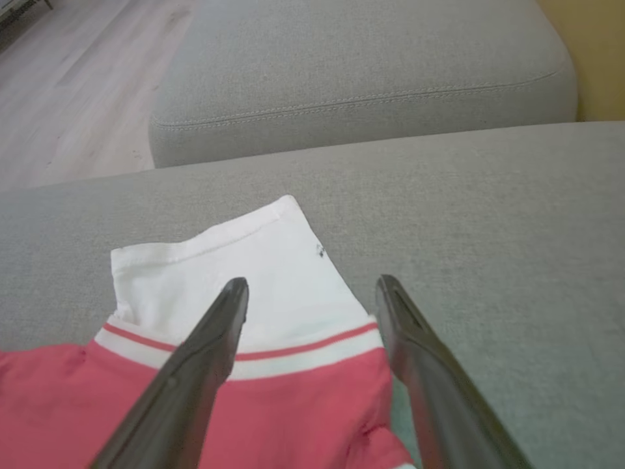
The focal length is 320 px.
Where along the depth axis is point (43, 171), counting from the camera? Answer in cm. ~104 cm
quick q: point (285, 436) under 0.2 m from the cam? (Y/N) Y
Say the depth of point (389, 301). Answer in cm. ~9 cm
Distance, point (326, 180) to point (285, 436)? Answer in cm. ~18 cm
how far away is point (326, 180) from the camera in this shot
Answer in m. ~0.25 m
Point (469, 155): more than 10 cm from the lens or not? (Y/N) Y
